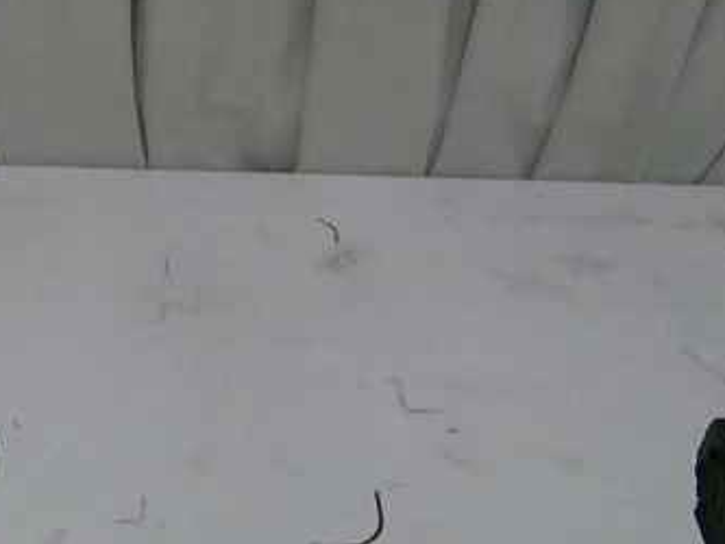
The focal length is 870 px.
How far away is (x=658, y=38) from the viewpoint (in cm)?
63.5

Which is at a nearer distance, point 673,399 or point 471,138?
point 673,399

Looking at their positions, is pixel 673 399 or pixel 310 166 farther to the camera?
pixel 310 166

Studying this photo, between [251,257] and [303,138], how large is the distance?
0.409 ft

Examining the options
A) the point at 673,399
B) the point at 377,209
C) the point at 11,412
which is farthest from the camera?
the point at 377,209

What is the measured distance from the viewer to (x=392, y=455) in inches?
17.91

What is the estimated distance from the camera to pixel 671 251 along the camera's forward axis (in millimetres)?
659

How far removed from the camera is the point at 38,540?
0.382m

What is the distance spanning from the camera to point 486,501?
43.7 cm

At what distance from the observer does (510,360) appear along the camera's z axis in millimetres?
533

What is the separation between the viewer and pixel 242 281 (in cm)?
56.8

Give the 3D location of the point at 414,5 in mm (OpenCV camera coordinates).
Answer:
(36, -185, 603)

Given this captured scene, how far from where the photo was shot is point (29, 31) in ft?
1.926

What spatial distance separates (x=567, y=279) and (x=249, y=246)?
21.8cm

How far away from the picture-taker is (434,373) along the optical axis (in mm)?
515

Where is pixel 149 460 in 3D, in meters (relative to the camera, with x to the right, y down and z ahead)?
(-0.107, 0.094, 0.430)

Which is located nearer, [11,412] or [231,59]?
[11,412]

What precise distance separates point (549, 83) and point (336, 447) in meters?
0.349

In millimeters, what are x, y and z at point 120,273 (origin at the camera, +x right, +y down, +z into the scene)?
(-160, 1, 561)

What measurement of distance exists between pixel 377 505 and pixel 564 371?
0.162m

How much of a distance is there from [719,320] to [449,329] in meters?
0.180

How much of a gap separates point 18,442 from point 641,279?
421mm

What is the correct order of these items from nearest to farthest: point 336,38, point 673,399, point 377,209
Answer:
point 673,399 → point 336,38 → point 377,209
